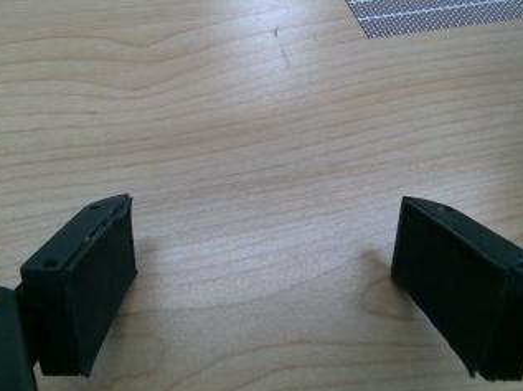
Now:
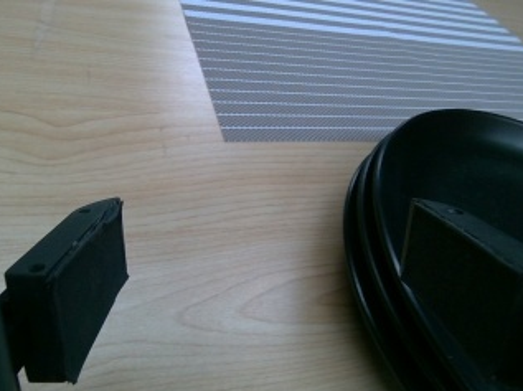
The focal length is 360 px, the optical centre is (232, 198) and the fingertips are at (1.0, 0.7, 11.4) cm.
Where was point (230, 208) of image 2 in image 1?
[399, 131]
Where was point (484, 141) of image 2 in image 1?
out of view
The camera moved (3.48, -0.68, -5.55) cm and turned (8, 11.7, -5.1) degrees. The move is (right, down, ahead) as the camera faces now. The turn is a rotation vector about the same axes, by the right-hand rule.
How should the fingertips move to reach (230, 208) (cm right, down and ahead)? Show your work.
Same point in image 1: (399, 131)
Lens distortion: small
Without the rotation = (399, 131) rotated by (-8, -11.7, 5.1) degrees = (317, 196)
Disparity in x = 317 − 230 = 87 px
Pixels from centre = 317 − 232 = 85 px
Depth = (focal length × move right − pixels from centre × move ahead) / disparity = (360 × 3.48 − 85 × (-5.55)) / 87 = (1252.8 − (-471.75)) / 87 = 1724.55 / 87 = 19.8 cm
Right of the camera = (x − centre x) × depth / focal length = (230 − 232) × 19.8 / 360 = -0.1 cm
Down from the camera = (y − centre y) × depth / focal length = (208 − 198) × 19.8 / 360 = 0.6 cm
From the fingertips = (right, down, depth) − fingertips = (-0.1, 0.6, 19.8) − (1.0, 0.7, 11.4) = (-1.1, -0.1, 8.4) cm
Would the fingertips close on that exact spot? no
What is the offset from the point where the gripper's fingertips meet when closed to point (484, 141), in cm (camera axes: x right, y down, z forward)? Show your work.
Same point in image 1: out of view, so can't triangulate
Depth ≈ 22.5 cm
Right of the camera ≈ 15.9 cm
Down from the camera ≈ -3.6 cm
From the fingertips = (right, down, depth) − fingertips = (15.9, -3.6, 22.5) − (1.0, 0.7, 11.4) = (14.9, -4.3, 11.1) cm
Would the fingertips close on that exact spot? no
